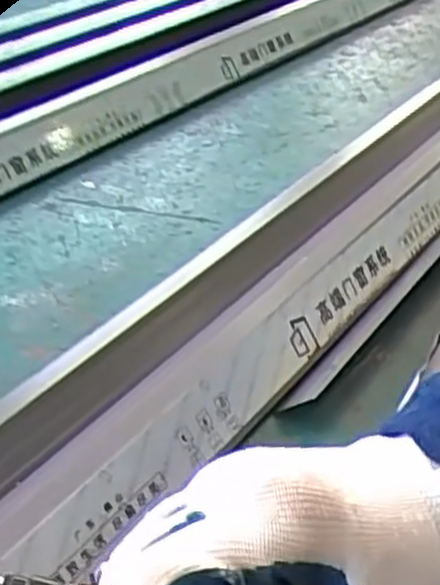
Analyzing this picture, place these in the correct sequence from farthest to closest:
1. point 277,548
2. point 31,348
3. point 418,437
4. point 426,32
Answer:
1. point 426,32
2. point 31,348
3. point 418,437
4. point 277,548

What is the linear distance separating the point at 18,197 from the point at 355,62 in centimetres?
36.0

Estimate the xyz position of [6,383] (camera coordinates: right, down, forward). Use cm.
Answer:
(-10.0, 4.3, 37.0)

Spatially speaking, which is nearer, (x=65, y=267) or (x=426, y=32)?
(x=65, y=267)

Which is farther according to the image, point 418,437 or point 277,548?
point 418,437

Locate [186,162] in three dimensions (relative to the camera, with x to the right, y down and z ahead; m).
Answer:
(-0.023, -0.088, 0.549)

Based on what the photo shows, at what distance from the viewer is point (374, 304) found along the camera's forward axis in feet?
1.423

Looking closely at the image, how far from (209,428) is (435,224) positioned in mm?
238

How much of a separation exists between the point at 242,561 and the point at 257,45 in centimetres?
55.8

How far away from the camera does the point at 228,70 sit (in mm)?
642

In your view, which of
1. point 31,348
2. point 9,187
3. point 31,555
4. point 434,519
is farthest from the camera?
point 9,187

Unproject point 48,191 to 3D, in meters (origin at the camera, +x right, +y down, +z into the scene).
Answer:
(-0.107, -0.063, 0.505)

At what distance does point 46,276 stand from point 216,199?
13.2 cm

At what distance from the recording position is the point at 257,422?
1.165 feet

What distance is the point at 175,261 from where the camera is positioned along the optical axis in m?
0.455

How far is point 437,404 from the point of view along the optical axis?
25.1cm

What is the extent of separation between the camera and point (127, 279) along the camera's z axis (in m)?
0.441

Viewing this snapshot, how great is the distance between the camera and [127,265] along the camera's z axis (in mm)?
452

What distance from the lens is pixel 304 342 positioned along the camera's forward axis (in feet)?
1.283

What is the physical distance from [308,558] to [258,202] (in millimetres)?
342

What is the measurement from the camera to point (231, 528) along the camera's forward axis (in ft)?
0.662

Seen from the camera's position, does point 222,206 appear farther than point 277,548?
Yes

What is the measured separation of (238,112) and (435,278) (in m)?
0.239
